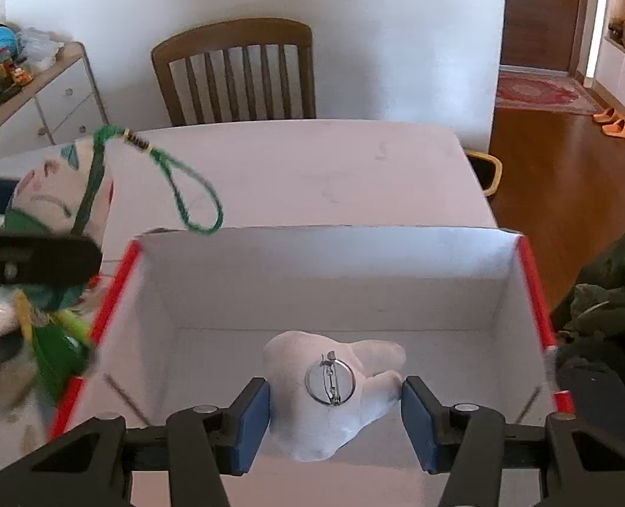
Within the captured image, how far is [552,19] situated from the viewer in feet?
7.656

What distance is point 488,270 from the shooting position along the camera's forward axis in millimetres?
299

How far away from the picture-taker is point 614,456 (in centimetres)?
6.3

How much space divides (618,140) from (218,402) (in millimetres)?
2492

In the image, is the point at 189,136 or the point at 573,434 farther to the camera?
the point at 189,136

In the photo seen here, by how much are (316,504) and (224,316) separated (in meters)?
0.168

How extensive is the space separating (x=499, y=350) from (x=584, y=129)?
2.307 m

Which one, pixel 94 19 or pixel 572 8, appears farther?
pixel 572 8

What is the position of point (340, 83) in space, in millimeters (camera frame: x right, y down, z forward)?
(82, -518, 1280)

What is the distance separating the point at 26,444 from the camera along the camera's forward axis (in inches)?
11.97

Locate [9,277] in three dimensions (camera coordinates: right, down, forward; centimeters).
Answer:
(-9.4, 0.6, 11.4)

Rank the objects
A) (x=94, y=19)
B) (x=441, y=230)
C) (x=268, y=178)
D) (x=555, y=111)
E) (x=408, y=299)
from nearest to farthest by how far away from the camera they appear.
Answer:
(x=441, y=230), (x=408, y=299), (x=268, y=178), (x=94, y=19), (x=555, y=111)

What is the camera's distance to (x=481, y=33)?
1117mm

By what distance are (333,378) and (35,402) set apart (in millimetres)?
345

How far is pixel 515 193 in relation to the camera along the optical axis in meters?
1.687

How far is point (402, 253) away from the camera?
0.300 metres

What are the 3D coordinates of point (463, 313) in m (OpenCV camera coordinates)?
(0.118, 0.047, 0.333)

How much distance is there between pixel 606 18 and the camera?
81.16 inches

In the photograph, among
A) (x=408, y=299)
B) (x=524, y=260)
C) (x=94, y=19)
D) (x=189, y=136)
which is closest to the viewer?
(x=524, y=260)

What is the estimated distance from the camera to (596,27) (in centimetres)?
214.1

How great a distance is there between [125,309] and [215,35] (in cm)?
102.2

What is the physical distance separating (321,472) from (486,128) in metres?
1.318

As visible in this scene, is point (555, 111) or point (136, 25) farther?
point (555, 111)
